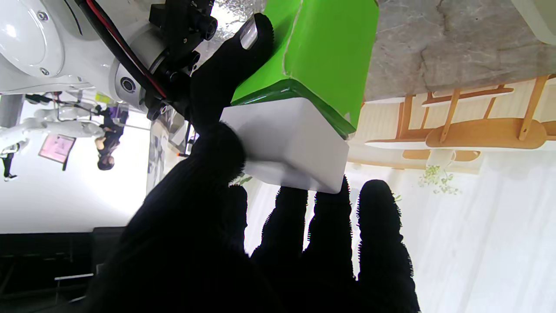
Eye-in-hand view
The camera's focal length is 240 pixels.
> The spot at pixel <518, 157> is it farther from camera than the spot at pixel <200, 36>? Return JSON.
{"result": true}
> Could you check which is nearer to the camera, the spot at pixel <349, 179> or the spot at pixel <517, 165>? Return JSON.
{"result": "spot at pixel <517, 165>"}
> Could you work out the distance between the spot at pixel <517, 165> and the spot at pixel <249, 118>, in cm? Round it. Return JSON.
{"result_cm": 45}
> What's the camera's distance to the spot at pixel <90, 182>, in cm? Round it. Return JSON.
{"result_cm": 320}
> For the spot at pixel <359, 58> and the spot at pixel <249, 118>, whose distance to the camera is larger? Return JSON.
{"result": "spot at pixel <359, 58>"}
> If I drew a straight line from the spot at pixel <349, 179> to the spot at pixel <200, 36>, how long would it be, in cm? Round it. Return JSON.
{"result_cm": 54}
